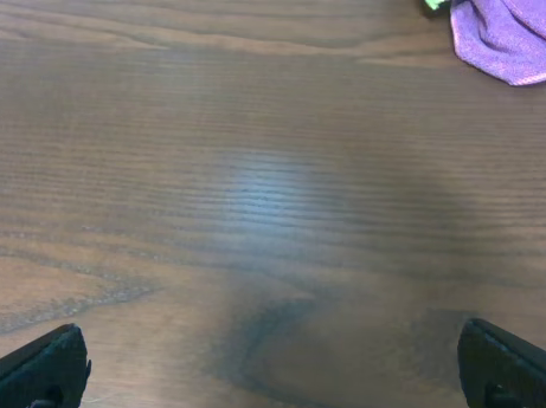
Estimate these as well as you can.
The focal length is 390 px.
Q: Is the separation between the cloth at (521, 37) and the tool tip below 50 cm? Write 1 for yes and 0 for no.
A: 1
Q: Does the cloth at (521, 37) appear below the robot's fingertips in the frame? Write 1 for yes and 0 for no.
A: 0
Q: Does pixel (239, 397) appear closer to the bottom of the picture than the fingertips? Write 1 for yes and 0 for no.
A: 1
